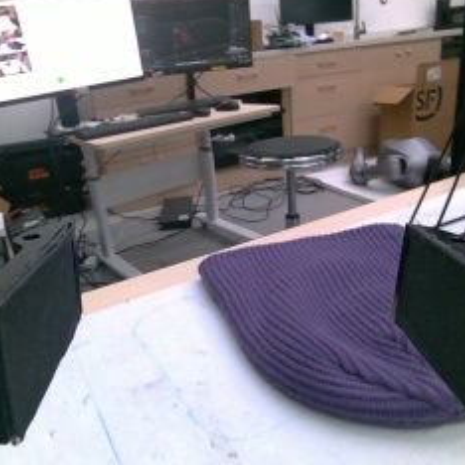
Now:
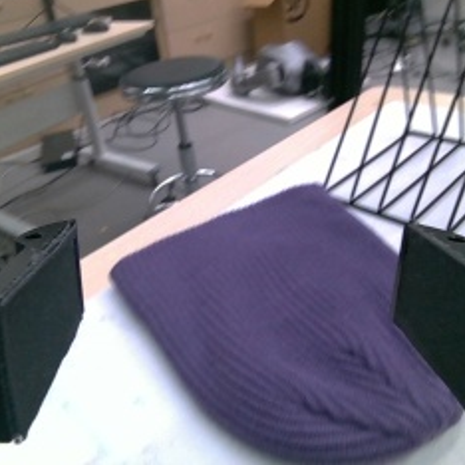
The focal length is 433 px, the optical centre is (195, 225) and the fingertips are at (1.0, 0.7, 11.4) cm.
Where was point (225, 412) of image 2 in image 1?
[269, 362]
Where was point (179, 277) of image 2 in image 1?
[256, 273]
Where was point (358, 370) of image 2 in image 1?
[397, 352]
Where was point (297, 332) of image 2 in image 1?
[348, 322]
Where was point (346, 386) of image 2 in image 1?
[383, 361]
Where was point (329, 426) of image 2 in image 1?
[359, 383]
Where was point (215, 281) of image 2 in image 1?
[286, 279]
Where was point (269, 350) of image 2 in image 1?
[319, 326]
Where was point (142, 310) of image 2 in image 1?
[218, 290]
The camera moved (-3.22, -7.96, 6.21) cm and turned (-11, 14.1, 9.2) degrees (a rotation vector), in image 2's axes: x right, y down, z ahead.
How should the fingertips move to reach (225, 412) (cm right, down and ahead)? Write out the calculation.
Same point in image 1: (269, 362)
Lens distortion: small
Without the rotation = (269, 362) rotated by (11, -14.1, -9.2) degrees = (174, 269)
Parallax in y = 269 - 412 = -143 px
Pixels from centre = 269 - 225 = 44 px
Depth = (focal length * move down - pixels from centre * move ahead) / parallax = (433 * (-7.96) - 44 * 6.21) / (-143) = (-3446.68 - 273.24) / (-143) = -3719.92 / (-143) = 26.0 cm
Right of the camera = (x - centre x) * depth / focal length = (225 - 195) * 26.0 / 433 = 1.8 cm
Down from the camera = (y - centre y) * depth / focal length = (412 - 225) * 26.0 / 433 = 11.2 cm
Offset = (right, down, depth) - fingertips = (1.8, 11.2, 26.0) - (1.0, 0.7, 11.4) = (0.8, 10.5, 14.6) cm
Between the fingers? no
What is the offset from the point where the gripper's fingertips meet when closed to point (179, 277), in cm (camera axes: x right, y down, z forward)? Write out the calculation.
Same point in image 1: (256, 273)
Lens distortion: small
Without the rotation = (256, 273) rotated by (11, -14.1, -9.2) degrees = (149, 188)
Parallax in y = 188 - 277 = -89 px
Pixels from centre = 188 - 225 = -37 px
Depth = (focal length * move down - pixels from centre * move ahead) / parallax = (433 * (-7.96) - (-37) * 6.21) / (-89) = (-3446.68 - (-229.77)) / (-89) = -3216.91 / (-89) = 36.1 cm
Right of the camera = (x - centre x) * depth / focal length = (179 - 195) * 36.1 / 433 = -1.3 cm
Down from the camera = (y - centre y) * depth / focal length = (277 - 225) * 36.1 / 433 = 4.3 cm
Offset = (right, down, depth) - fingertips = (-1.3, 4.3, 36.1) - (1.0, 0.7, 11.4) = (-2.3, 3.6, 24.7) cm
Between the fingers? no
